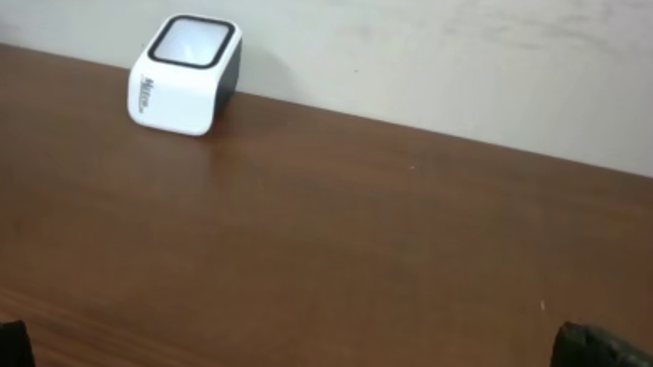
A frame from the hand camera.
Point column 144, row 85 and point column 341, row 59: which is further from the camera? point column 341, row 59
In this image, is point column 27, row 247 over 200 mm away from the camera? Yes.
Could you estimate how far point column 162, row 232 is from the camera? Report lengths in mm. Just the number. 397
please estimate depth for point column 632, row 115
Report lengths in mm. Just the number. 583
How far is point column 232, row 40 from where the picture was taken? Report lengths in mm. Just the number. 553
